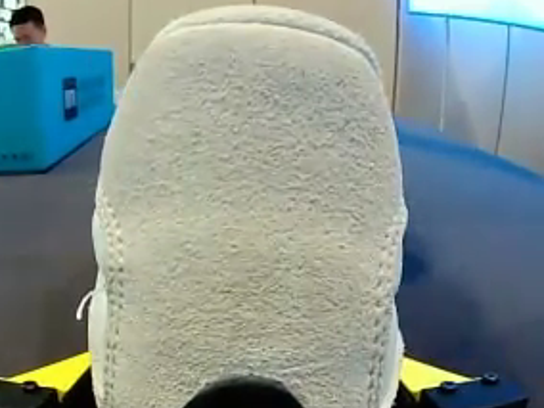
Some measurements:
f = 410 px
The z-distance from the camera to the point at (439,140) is 66.5 cm.
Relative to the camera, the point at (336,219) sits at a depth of 8.0 cm.
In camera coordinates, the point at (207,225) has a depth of 7.7 cm.
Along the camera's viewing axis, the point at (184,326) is 7.5 cm out.
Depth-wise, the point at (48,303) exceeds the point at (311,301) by 10.5 cm.
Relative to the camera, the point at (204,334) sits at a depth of 7.5 cm.
